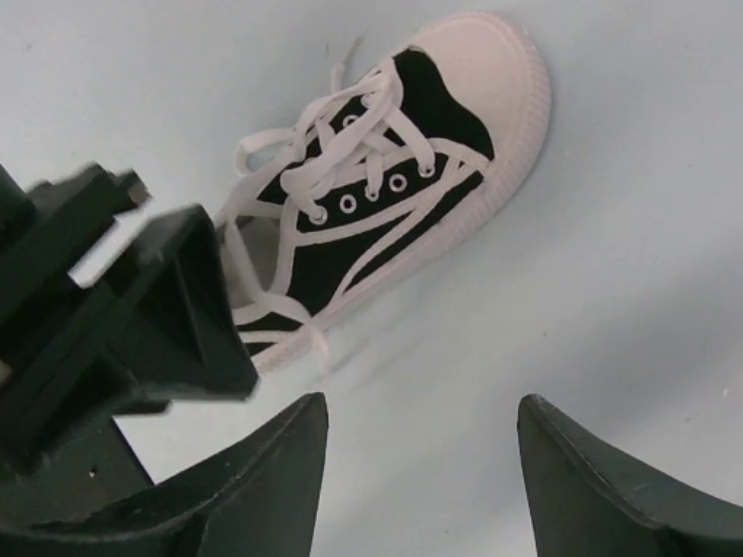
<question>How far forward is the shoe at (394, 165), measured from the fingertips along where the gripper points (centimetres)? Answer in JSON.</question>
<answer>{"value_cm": 16.1}</answer>
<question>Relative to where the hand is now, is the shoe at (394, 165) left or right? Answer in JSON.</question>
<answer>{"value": "left"}</answer>
